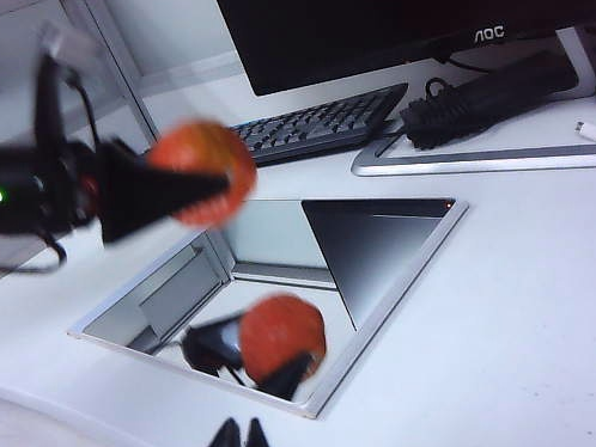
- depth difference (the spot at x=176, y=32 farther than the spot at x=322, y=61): 35.3 cm
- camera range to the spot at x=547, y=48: 49.3 cm
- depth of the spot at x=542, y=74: 46.5 cm
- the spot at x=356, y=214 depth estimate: 43.4 cm
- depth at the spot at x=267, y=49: 55.6 cm
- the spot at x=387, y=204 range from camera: 42.7 cm
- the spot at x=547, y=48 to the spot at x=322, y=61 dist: 20.3 cm
